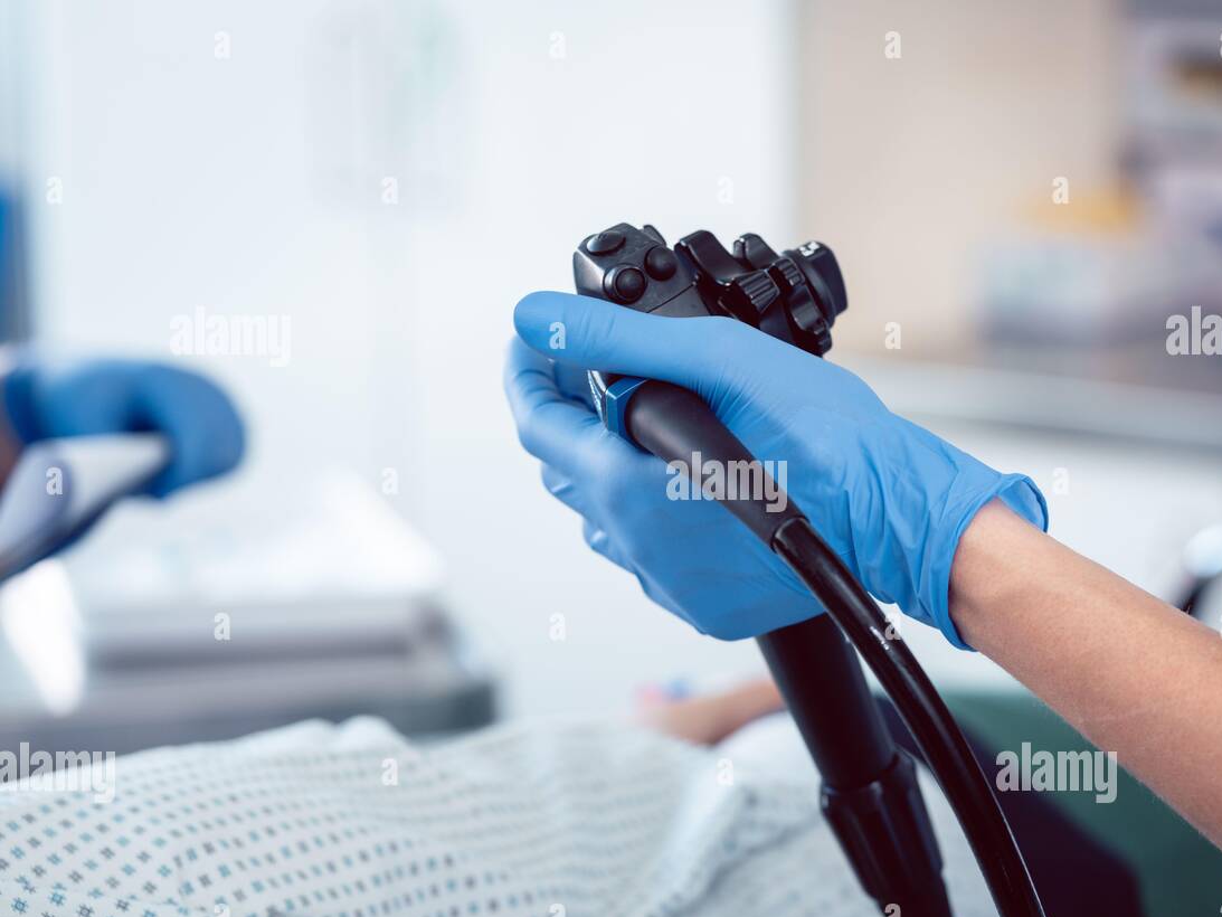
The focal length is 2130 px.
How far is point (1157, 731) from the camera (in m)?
0.64
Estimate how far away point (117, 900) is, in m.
0.71
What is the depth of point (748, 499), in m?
0.64
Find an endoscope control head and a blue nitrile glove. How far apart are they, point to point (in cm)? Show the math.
Endoscope control head: pixel (710, 290), depth ≈ 71.1 cm
Blue nitrile glove: pixel (780, 425), depth ≈ 69.2 cm
Difference across the image ≈ 5.2 cm
Depth difference = 71.1 - 69.2 = 1.9 cm
Total distance = √(difference across the image² + depth difference²) = √(5.2² + 1.9²) = 5.5 cm
